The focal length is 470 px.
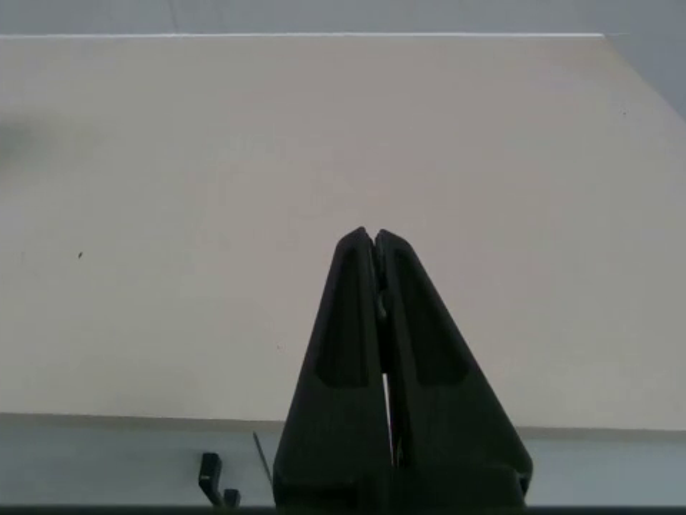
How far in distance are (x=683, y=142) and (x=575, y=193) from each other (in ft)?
0.52

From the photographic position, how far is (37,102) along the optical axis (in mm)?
522

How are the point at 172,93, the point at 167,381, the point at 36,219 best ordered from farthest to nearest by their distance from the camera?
the point at 172,93
the point at 36,219
the point at 167,381

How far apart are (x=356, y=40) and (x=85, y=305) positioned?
0.47 metres

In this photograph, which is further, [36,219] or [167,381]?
[36,219]

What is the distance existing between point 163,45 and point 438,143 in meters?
0.40

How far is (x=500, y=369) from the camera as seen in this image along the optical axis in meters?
0.30

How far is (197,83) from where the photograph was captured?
21.36 inches

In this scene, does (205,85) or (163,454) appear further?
(205,85)

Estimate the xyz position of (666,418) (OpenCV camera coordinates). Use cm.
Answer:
(19.2, 9.5, 27.4)

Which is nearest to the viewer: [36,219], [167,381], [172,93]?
[167,381]

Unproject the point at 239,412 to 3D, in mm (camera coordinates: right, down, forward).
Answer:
(-63, 94, 281)

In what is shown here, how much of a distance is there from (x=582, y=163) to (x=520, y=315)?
0.657ft

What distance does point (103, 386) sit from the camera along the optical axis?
0.965 feet

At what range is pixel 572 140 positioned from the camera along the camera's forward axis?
46.4 cm

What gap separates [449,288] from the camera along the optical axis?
0.34m

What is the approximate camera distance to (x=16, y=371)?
0.30 m

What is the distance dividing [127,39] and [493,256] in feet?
1.86

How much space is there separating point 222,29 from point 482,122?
392mm

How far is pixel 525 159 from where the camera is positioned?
443 millimetres

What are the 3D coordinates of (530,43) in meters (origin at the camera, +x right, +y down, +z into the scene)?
(0.247, -0.282, 0.612)

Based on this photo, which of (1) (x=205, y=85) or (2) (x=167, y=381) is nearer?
(2) (x=167, y=381)

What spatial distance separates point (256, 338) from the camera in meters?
0.32
